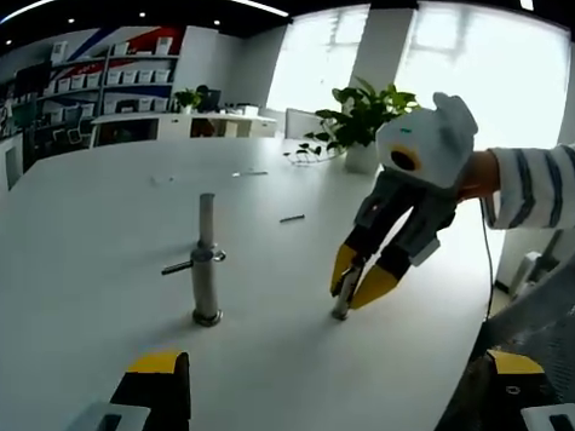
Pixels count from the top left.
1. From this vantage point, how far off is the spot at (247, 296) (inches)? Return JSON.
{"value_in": 9.5}
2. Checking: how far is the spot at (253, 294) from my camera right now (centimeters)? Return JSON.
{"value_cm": 24.6}
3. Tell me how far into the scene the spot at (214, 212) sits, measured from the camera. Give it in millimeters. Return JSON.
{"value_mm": 405}
